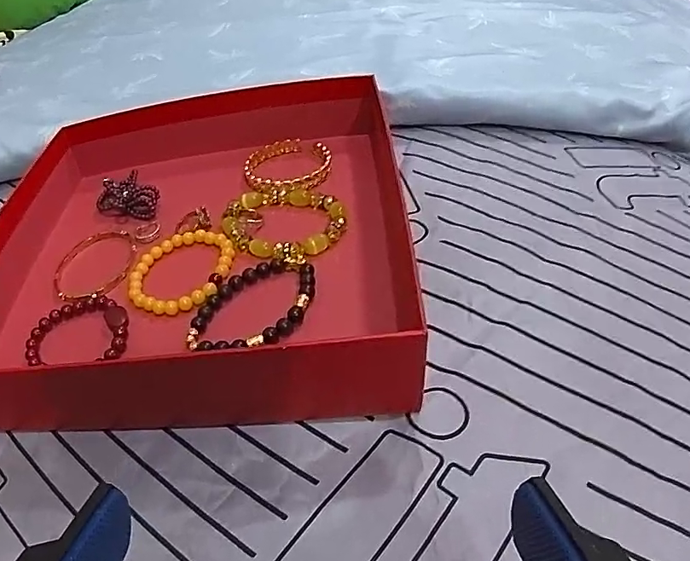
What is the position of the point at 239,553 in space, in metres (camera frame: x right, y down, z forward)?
(-0.039, 0.100, 0.173)

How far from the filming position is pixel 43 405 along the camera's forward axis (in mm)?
198

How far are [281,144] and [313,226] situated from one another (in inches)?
3.64

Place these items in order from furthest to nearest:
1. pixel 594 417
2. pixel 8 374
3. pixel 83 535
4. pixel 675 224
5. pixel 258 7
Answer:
pixel 258 7
pixel 675 224
pixel 594 417
pixel 8 374
pixel 83 535

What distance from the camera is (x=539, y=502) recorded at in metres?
0.093

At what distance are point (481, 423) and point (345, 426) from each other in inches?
2.20

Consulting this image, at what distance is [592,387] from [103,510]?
0.654ft

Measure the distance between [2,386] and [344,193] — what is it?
0.730 feet

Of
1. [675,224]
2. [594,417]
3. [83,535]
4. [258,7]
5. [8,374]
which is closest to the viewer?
[83,535]

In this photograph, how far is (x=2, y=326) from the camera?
0.886 ft

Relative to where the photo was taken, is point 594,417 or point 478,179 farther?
point 478,179

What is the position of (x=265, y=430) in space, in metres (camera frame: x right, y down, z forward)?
(-0.033, 0.062, 0.211)

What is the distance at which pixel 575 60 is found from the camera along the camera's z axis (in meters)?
0.414

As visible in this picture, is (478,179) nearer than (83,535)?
No

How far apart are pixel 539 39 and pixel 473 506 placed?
443 millimetres

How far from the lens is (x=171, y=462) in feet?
0.662

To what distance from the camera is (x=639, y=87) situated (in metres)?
0.374

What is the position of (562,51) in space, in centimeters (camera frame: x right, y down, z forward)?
(20.0, -21.7, 42.9)

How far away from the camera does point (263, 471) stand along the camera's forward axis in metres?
0.197

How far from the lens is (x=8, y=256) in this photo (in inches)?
11.17

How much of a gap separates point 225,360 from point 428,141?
248 mm

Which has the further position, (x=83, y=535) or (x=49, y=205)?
(x=49, y=205)

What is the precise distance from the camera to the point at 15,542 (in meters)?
0.176
